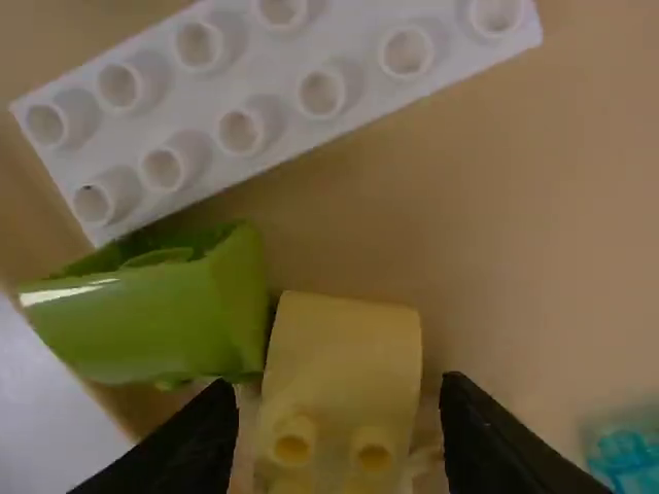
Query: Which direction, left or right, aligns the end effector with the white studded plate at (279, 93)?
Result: The answer is left.
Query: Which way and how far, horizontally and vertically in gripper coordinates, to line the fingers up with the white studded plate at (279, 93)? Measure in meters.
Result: The gripper should go 0.012 meters left and 0.066 meters up.
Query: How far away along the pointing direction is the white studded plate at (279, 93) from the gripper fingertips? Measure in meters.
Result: About 0.011 meters.
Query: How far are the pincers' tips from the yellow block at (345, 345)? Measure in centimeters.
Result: Roughly 2.1 centimeters.
